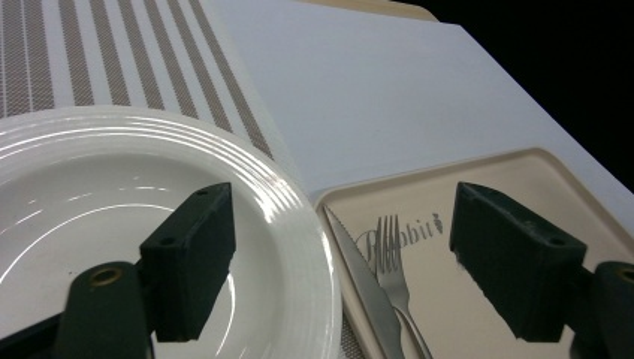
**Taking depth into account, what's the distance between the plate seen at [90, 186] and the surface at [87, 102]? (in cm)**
Around 8.6 centimetres.

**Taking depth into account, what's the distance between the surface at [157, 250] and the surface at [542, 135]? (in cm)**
Around 55.6 centimetres.

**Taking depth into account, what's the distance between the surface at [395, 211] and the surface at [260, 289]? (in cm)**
Around 13.8 centimetres.

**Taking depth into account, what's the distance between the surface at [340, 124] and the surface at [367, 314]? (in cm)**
Around 18.0 centimetres.

